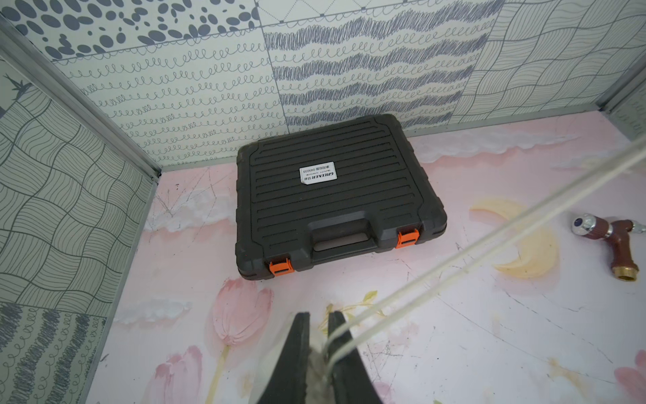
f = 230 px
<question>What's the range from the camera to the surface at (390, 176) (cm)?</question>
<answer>The surface at (390, 176) sits about 42.6 cm away.</answer>
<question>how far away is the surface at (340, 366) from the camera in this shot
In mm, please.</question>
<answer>66 mm or so.</answer>
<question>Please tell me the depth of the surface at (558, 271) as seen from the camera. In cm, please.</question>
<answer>Approximately 38.7 cm.</answer>
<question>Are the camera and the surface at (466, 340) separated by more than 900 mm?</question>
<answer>No</answer>
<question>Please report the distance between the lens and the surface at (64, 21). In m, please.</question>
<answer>Around 0.356 m.</answer>
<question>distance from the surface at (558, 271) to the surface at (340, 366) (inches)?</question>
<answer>Roughly 20.5 in in a straight line.</answer>
